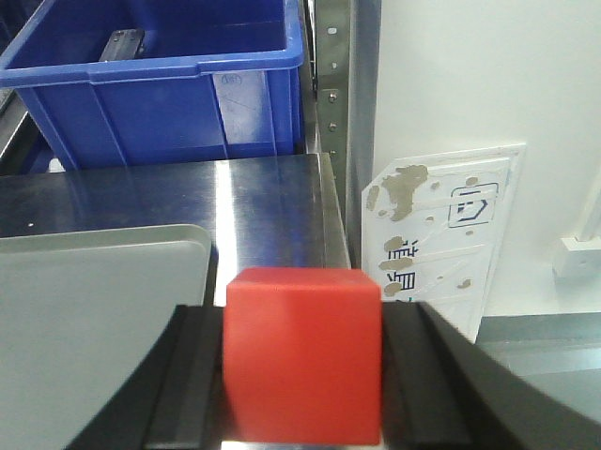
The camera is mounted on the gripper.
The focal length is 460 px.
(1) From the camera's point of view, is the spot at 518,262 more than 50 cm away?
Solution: Yes
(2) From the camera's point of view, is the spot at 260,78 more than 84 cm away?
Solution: No
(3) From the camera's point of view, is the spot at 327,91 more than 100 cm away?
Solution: No
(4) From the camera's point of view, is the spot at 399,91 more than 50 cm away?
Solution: Yes
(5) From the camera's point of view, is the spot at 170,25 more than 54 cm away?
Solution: Yes
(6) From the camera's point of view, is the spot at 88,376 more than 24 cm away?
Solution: Yes
